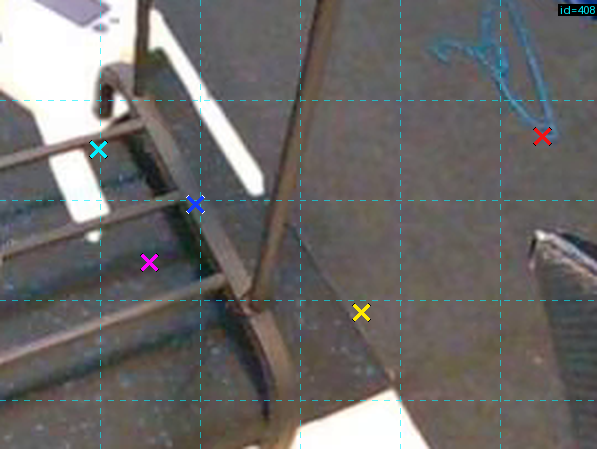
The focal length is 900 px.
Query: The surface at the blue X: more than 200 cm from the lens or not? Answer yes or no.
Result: No
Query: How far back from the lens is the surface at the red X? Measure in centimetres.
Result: It's about 120 cm away.
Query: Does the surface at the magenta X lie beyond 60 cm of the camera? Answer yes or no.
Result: Yes
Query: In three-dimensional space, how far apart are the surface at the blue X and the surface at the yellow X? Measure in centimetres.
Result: roughly 23 cm
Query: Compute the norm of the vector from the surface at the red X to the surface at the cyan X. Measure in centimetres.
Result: It comes to 58 cm.
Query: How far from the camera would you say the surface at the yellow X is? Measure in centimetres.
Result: Approximately 99 cm.
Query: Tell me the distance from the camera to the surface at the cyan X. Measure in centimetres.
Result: Looks like 103 cm.
